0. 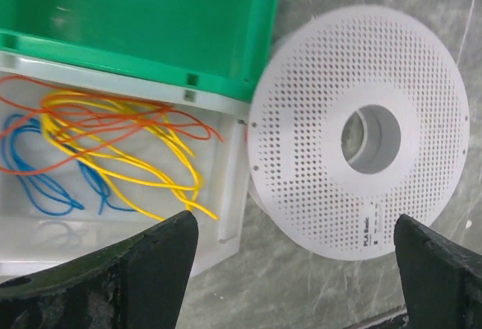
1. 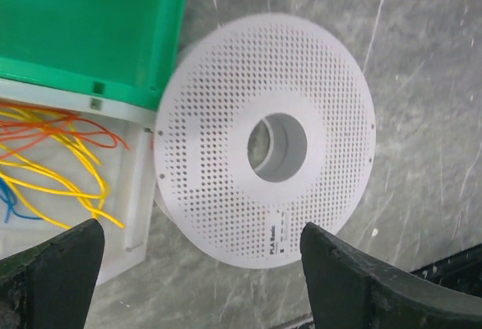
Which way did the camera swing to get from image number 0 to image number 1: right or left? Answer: right
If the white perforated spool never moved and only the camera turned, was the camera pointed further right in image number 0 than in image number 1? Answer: no
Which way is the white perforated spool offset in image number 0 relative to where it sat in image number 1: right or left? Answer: right
